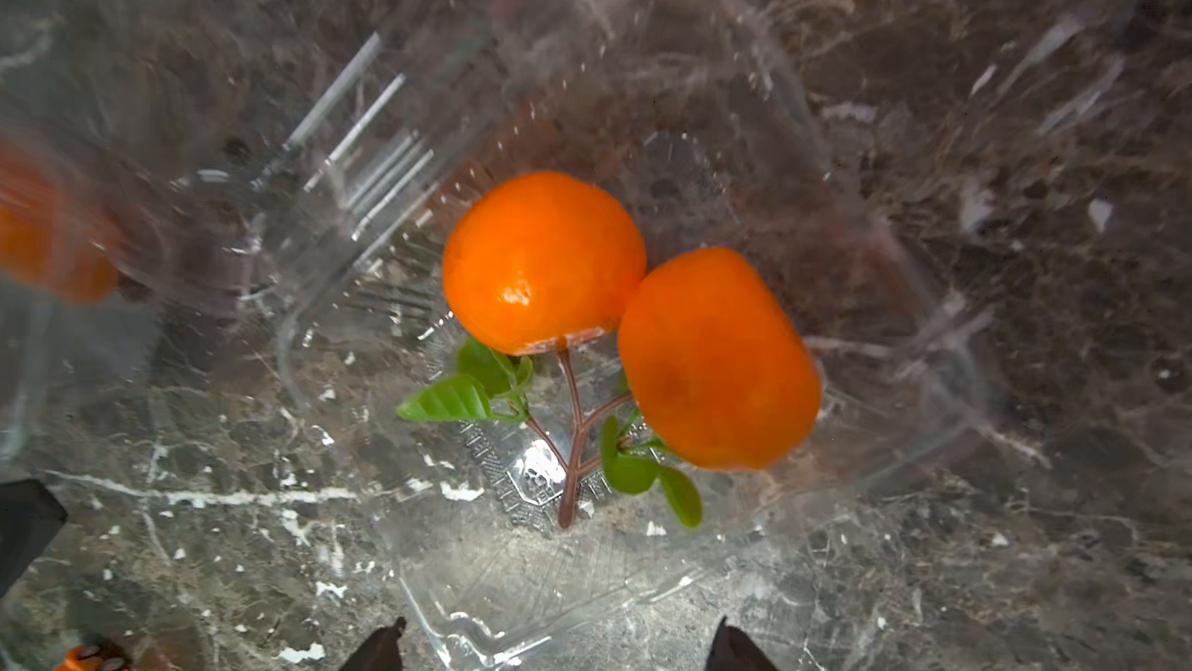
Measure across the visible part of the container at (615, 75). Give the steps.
True size ≈ 23.9 cm
Edges: (426, 1), (737, 551)
Size in pixels = √((737 − 426)² + (551 − 1)²) = 632 px
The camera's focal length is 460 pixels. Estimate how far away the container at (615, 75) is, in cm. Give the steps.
Distance from the camera = focal length × true size / size in pixels = 460 × 23.9 / 632 = 17.4 cm
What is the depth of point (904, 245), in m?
0.152
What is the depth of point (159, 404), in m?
0.259
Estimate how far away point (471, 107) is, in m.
0.188
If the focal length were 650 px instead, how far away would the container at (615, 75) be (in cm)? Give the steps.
Distance from the camera = focal length × true size / size in pixels = 650 × 23.9 / 632 = 24.6 cm
